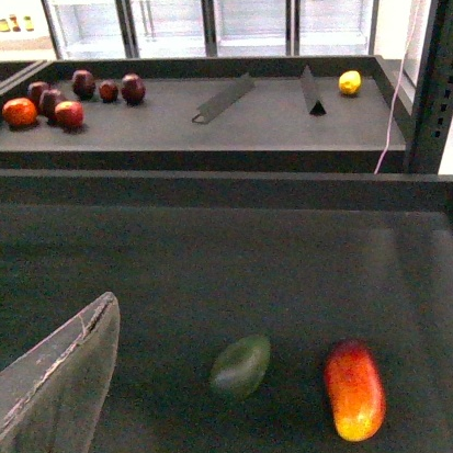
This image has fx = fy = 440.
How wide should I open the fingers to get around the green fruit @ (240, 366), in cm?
5.9 cm.
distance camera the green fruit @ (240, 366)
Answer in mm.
503 mm.
